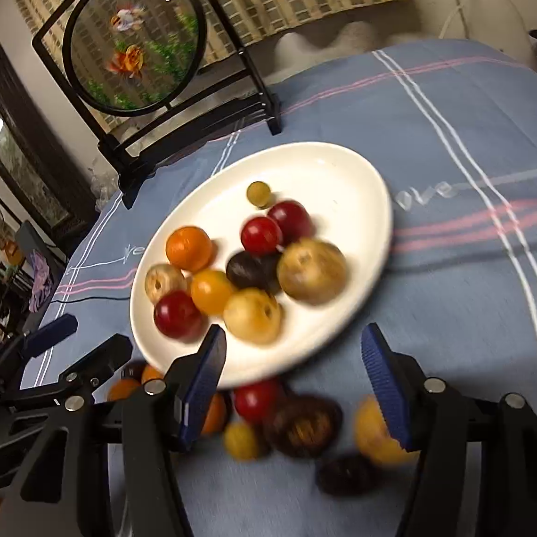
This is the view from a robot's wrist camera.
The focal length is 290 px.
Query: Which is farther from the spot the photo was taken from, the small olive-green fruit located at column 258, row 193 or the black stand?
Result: The black stand
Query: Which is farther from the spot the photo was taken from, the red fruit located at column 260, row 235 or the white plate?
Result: The white plate
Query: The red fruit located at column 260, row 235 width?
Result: 3.0 cm
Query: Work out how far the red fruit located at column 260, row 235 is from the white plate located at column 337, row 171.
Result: 10.9 cm
